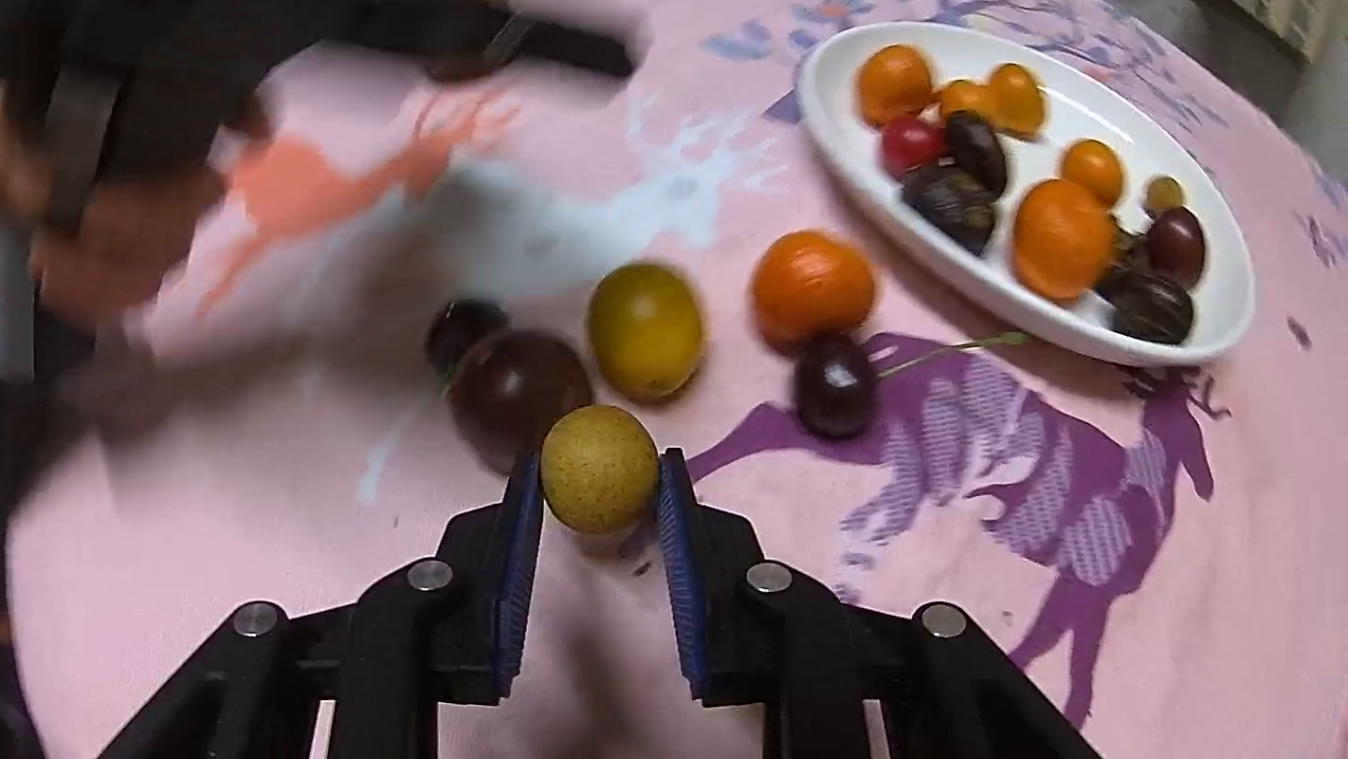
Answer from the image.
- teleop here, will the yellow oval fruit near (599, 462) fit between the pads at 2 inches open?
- yes
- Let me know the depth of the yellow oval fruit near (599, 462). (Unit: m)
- 0.115 meters
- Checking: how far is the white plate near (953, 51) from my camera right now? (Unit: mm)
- 283 millimeters
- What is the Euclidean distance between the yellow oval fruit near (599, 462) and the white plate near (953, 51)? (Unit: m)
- 0.335 meters
